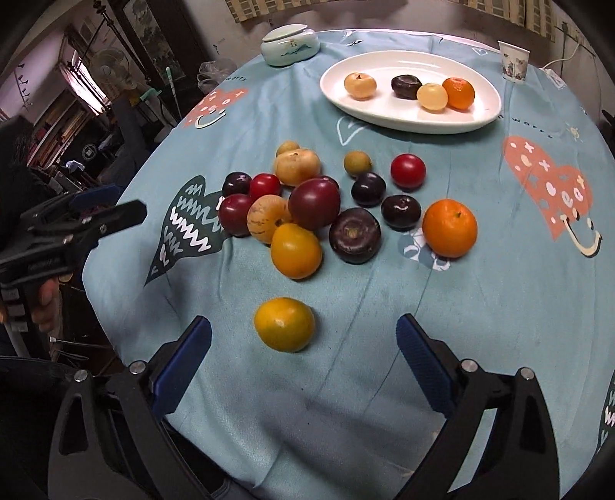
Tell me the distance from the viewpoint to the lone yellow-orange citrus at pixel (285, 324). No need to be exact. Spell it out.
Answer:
Fourteen centimetres
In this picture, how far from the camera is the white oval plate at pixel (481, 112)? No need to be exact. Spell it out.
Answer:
Twenty centimetres
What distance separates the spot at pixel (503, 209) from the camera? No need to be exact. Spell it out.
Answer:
Sixteen centimetres
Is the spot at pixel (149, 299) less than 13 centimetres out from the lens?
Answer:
No
